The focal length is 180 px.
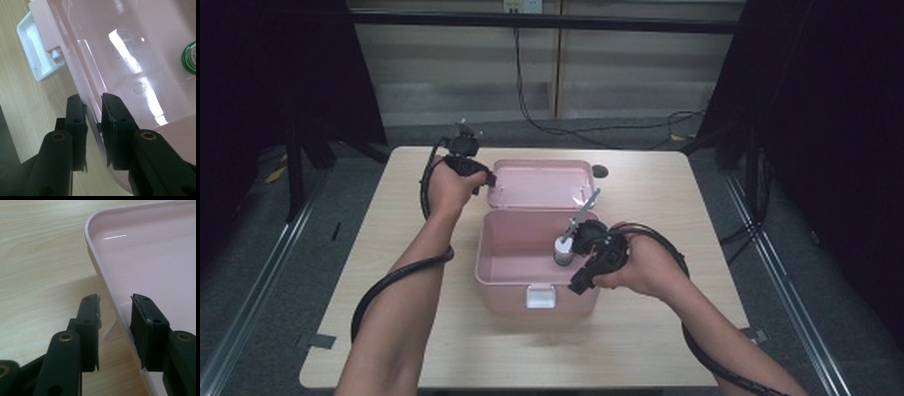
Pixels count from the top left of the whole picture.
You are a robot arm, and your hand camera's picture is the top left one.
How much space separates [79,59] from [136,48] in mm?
70

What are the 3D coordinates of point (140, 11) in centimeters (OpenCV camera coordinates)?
(5.0, -10.3, 21.9)

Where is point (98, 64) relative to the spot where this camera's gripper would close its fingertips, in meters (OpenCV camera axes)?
(0.005, -0.047, 0.108)

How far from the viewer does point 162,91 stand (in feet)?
0.710

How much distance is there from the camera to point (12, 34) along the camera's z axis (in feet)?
0.762

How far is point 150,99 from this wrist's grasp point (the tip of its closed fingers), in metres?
0.124

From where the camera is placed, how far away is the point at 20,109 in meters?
0.228

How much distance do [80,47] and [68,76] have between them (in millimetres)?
39

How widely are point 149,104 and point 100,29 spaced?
0.353 ft

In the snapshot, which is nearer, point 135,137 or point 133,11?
point 135,137

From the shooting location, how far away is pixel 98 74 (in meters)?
0.220

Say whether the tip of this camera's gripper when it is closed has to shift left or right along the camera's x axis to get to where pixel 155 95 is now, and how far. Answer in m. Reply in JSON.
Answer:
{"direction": "right", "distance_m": 0.071}

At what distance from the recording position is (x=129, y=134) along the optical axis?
0.079 m

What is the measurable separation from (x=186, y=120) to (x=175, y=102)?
0.075ft

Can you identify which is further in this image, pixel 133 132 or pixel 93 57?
pixel 93 57

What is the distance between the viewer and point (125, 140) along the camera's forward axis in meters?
0.080

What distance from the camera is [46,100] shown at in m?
0.227

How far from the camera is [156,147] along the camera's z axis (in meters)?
0.066

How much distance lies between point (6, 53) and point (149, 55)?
0.189 meters

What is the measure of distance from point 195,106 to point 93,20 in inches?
6.17

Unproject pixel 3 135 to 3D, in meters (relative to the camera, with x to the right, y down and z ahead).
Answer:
(-0.186, 0.075, 0.330)

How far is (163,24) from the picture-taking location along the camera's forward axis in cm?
21.7

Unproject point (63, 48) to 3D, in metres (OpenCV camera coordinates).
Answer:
(-0.018, -0.026, 0.090)

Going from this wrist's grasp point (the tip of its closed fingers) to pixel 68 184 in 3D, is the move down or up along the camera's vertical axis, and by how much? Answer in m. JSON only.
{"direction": "down", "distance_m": 0.018}

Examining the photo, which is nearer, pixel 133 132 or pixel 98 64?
pixel 133 132
